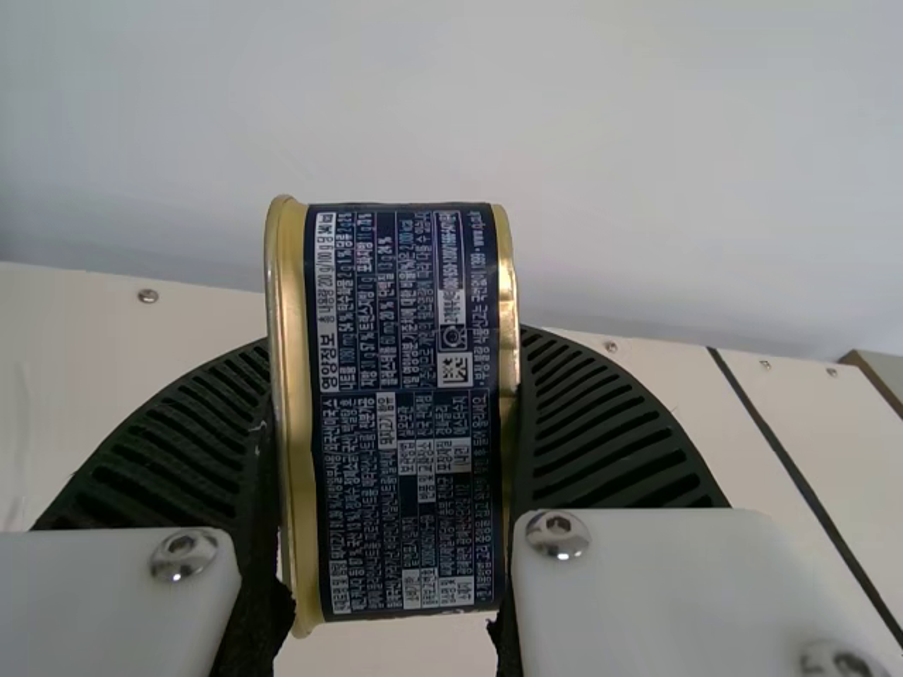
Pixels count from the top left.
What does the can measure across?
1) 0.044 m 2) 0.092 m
1
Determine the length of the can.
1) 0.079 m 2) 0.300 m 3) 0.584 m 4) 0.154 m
1
